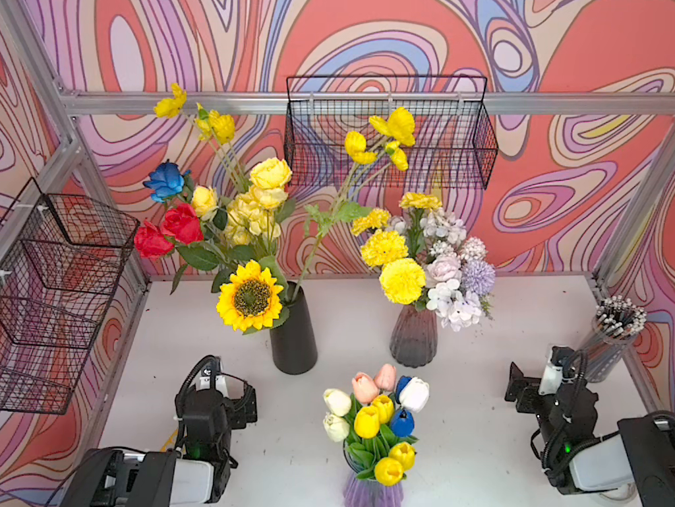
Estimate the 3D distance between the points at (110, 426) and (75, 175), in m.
0.514
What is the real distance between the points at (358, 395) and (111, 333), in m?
0.731
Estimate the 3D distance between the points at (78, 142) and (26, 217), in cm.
24.3
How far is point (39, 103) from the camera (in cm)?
87.1
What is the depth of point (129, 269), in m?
1.204
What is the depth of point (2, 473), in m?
0.778
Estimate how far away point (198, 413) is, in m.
0.713
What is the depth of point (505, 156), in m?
1.028
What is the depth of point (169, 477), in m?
0.509
